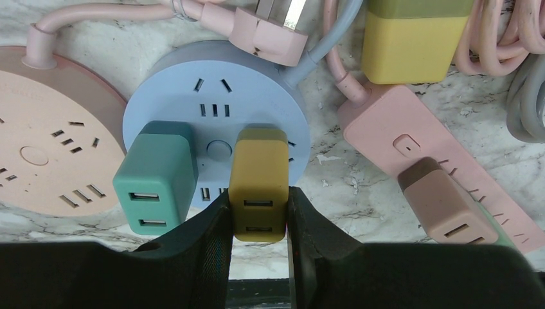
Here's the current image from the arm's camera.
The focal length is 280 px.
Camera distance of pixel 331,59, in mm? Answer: I'd estimate 148 millimeters.
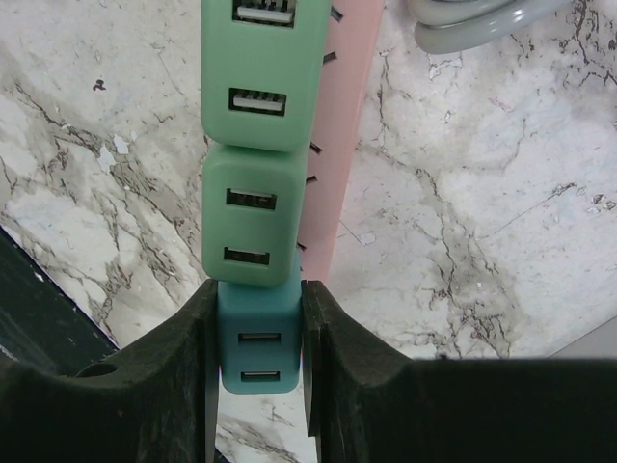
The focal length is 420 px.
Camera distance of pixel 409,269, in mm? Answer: I'd estimate 208 millimeters.
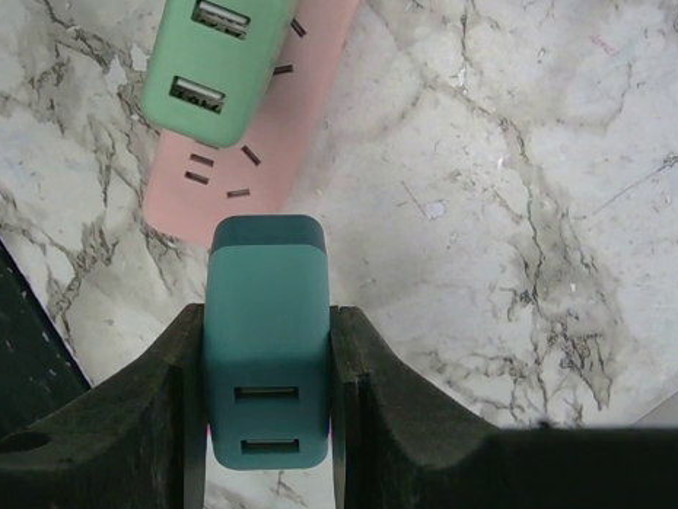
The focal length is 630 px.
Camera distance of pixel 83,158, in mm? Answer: I'd estimate 226 millimeters.
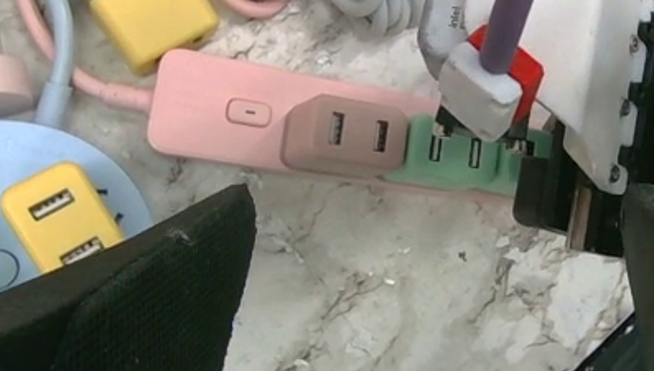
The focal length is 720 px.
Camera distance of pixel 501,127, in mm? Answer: I'd estimate 170 millimeters.
